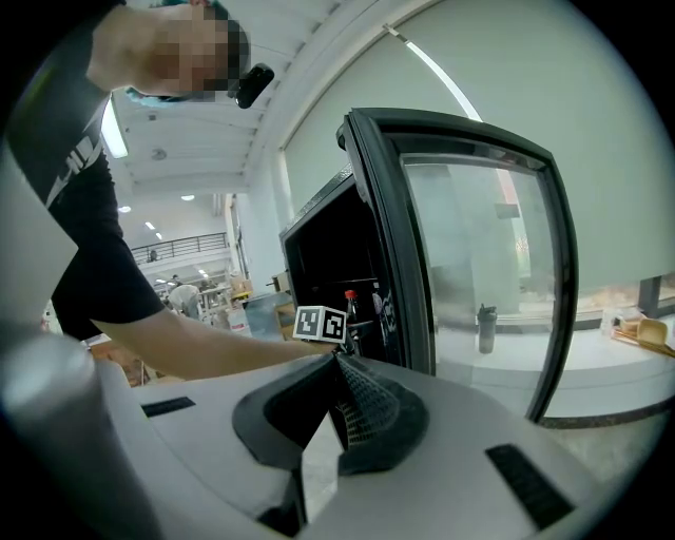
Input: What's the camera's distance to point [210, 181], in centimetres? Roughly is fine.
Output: 203 cm.
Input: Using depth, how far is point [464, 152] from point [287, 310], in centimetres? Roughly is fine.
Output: 138 cm.
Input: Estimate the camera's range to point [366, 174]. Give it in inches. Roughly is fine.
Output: 5 in.
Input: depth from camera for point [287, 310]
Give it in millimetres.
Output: 1295 mm.
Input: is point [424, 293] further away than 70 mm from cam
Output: Yes.
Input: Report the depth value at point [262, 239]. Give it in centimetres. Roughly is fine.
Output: 222 cm.
